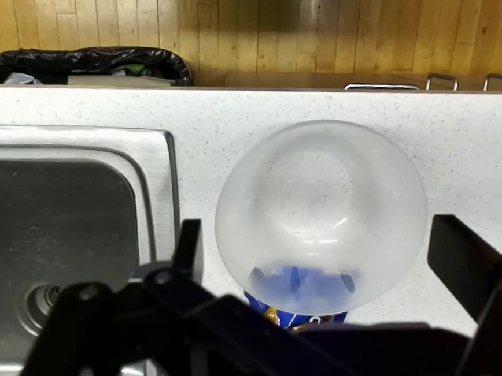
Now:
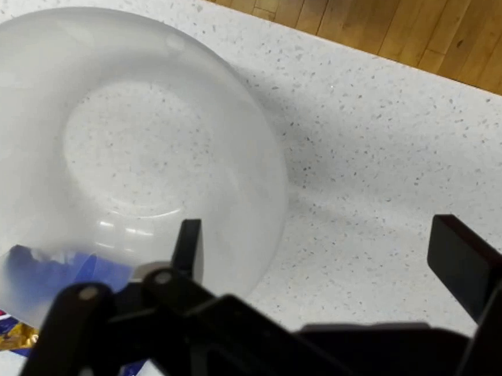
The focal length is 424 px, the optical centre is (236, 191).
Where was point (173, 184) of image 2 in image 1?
[331, 208]
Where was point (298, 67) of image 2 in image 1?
[397, 114]
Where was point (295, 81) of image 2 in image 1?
[397, 123]
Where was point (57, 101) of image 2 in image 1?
[257, 175]
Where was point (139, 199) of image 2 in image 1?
[311, 223]
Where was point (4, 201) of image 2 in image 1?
[246, 242]
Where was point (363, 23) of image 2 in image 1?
[393, 38]
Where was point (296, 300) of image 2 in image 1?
[429, 269]
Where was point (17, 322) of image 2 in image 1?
hidden
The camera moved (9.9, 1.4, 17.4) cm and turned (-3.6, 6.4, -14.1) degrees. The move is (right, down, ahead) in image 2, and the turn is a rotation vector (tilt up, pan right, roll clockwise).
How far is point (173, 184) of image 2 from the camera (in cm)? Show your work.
In image 1: (331, 208)
Lens distortion: small
With the camera's turn undone = (331, 208) rotated by (3.6, -6.4, 14.1) degrees = (279, 198)
Disparity in x = 279 - 173 = 106 px
Pixels from centre = 279 - 236 = 43 px
Depth = (focal length * move right - pixels from centre * move ahead) / disparity = (424 * 9.9 - 43 * 17.4) / 106 = (4197.6 - 748.2) / 106 = 3449.4 / 106 = 32.5 cm
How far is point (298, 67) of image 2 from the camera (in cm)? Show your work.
In image 1: (397, 114)
Lens distortion: small
With the camera's turn undone = (397, 114) rotated by (3.6, -6.4, 14.1) degrees = (363, 125)
Disparity in x = 363 - 298 = 65 px
Pixels from centre = 363 - 236 = 127 px
Depth = (focal length * move right - pixels from centre * move ahead) / disparity = (424 * 9.9 - 127 * 17.4) / 65 = (4197.6 - 2209.8) / 65 = 1987.8 / 65 = 30.6 cm
